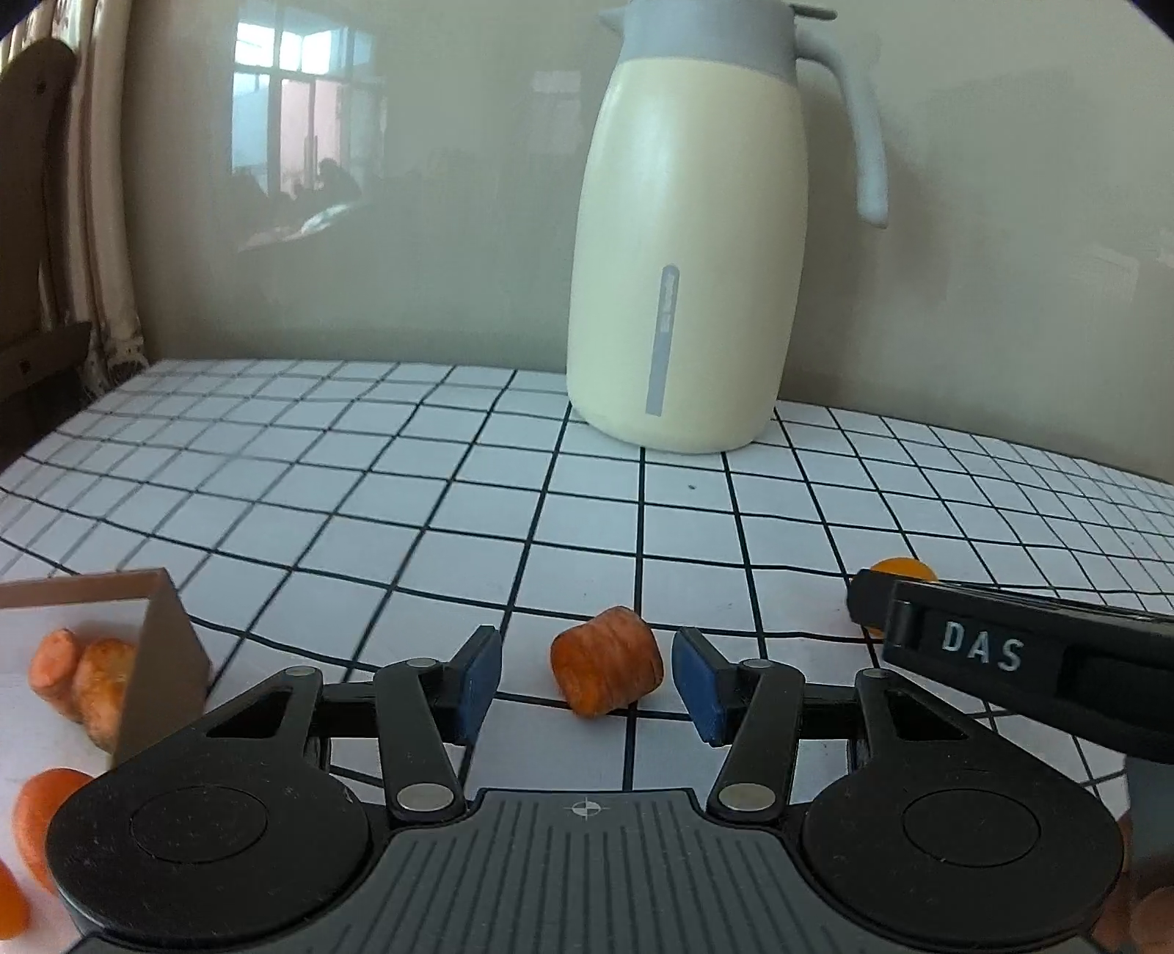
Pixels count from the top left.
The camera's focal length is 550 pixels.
The orange carrot chunk at 608,668 lies at roughly 149 millimetres from the camera.
The white box at 158,646 lies at roughly 115 millimetres from the camera.
The estimated width of the orange carrot chunk at 608,668 is 33 millimetres.
